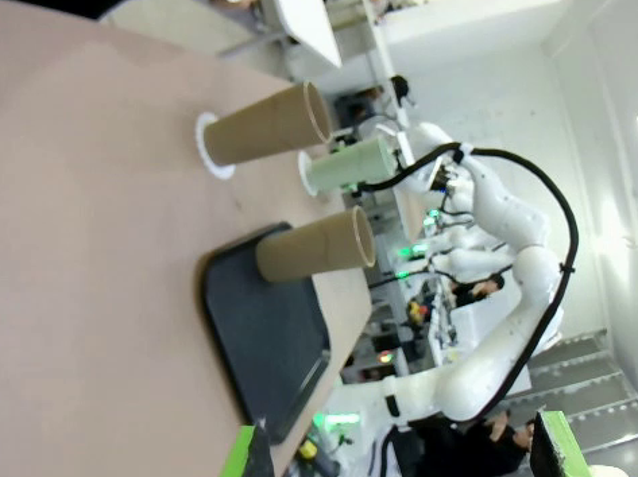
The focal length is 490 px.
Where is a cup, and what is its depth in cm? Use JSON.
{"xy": [333, 243], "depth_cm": 66.3}
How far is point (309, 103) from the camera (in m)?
0.637
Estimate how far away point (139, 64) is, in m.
0.515
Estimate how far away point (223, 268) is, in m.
0.607
